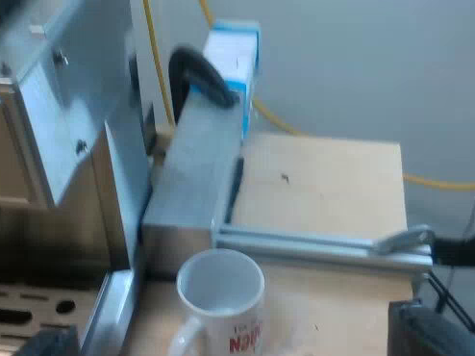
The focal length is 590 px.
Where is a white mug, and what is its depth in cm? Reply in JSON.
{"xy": [220, 282], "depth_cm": 58.9}
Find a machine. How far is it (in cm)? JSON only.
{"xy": [26, 167], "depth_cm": 39.8}
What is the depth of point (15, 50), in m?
0.378
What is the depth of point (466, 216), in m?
1.568
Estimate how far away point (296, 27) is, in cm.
130.0
